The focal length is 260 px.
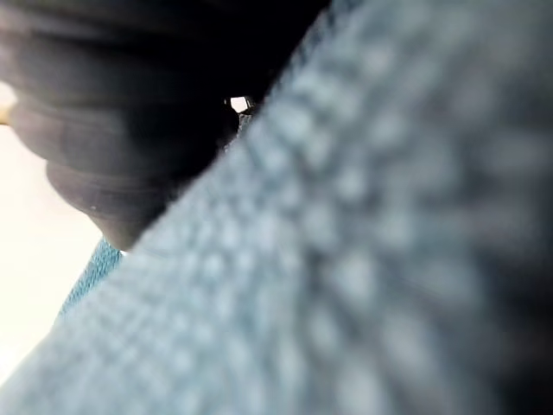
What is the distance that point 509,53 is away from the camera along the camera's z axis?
63mm

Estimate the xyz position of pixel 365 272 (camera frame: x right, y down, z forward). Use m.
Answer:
(0.023, 0.013, 0.063)

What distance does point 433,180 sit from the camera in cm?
6.4

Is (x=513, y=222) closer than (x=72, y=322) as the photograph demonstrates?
Yes

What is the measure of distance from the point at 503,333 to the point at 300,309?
40 millimetres

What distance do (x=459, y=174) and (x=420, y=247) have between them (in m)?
0.018

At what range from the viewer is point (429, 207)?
62 mm

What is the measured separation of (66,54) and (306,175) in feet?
0.334

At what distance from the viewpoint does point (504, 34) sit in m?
0.065

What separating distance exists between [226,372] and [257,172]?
0.058 meters

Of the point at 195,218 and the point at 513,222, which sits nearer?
the point at 513,222

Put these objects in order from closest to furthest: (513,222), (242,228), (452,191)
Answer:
1. (513,222)
2. (452,191)
3. (242,228)

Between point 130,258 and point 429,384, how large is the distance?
73 millimetres

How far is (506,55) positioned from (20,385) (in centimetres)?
15.3

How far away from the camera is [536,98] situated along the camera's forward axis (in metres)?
0.058

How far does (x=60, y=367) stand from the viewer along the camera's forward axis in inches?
2.57

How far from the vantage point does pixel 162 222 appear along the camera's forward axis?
0.243ft

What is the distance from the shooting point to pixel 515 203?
0.124 ft

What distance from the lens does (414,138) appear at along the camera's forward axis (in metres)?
0.070

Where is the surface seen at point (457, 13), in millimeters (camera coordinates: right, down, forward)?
(52, -57, 71)

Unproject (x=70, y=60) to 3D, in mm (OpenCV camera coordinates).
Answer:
(-75, -59, 97)

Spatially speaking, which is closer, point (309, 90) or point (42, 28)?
point (309, 90)

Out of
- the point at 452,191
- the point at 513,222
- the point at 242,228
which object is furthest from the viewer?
the point at 242,228
